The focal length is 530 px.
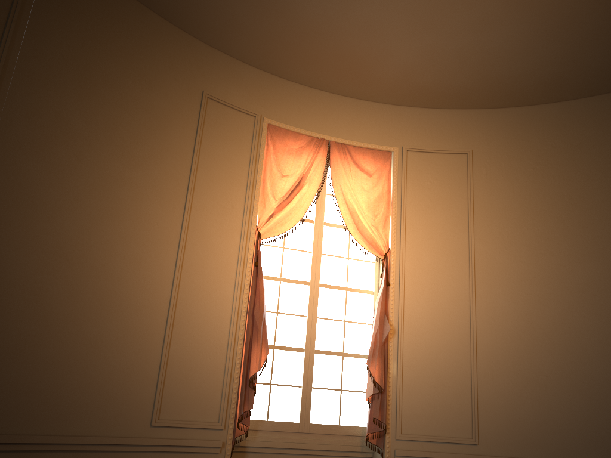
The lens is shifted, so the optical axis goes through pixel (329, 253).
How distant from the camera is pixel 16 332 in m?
3.25

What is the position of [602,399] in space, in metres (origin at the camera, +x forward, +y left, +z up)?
(4.37, -2.25, -1.20)

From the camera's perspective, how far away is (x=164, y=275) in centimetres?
411

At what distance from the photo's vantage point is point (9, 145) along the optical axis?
332cm

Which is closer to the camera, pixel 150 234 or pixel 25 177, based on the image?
pixel 25 177

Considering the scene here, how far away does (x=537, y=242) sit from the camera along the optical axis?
4938 millimetres

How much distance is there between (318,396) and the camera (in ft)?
15.5

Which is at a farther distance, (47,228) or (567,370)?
(567,370)

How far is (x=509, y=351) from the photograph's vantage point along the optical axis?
15.4ft

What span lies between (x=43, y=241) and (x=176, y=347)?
1.22 meters

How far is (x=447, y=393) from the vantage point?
183 inches

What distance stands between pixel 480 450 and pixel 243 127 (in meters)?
3.52

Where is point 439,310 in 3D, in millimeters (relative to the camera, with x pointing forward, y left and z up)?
(4880, -1010, -531)

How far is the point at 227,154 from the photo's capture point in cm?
469

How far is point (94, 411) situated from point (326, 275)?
2306 mm

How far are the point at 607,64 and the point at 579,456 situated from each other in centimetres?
339

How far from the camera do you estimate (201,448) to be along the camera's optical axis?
3.98 meters

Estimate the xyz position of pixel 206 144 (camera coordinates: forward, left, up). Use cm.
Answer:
(458, 107, 94)

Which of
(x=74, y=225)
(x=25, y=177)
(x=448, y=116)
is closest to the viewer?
(x=25, y=177)

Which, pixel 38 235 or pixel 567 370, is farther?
pixel 567 370

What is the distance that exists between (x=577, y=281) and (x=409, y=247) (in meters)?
1.52

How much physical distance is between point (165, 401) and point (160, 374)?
205 mm

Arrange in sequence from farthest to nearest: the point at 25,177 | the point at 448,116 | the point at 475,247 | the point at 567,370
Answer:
the point at 448,116, the point at 475,247, the point at 567,370, the point at 25,177
